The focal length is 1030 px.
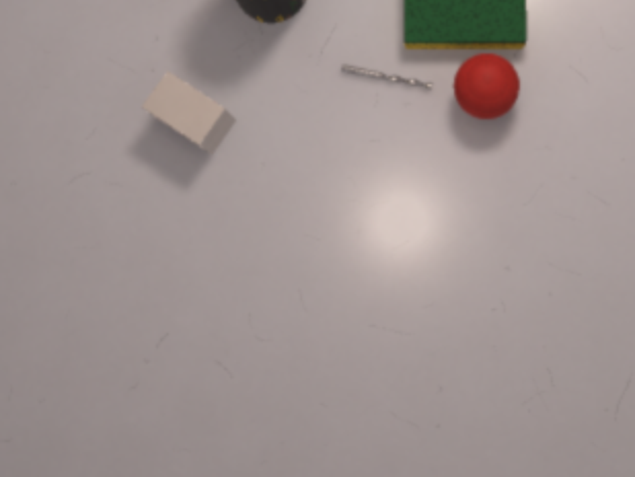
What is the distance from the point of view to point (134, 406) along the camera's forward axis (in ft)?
2.969

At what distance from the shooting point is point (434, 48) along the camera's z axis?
2.940 ft

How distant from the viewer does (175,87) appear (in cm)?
87.8

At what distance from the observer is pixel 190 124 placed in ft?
2.865

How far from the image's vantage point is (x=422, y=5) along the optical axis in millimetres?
882

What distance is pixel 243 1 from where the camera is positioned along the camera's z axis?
0.866m

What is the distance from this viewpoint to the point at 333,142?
2.969ft

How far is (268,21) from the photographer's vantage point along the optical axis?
912mm

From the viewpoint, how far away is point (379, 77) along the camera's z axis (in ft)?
2.951
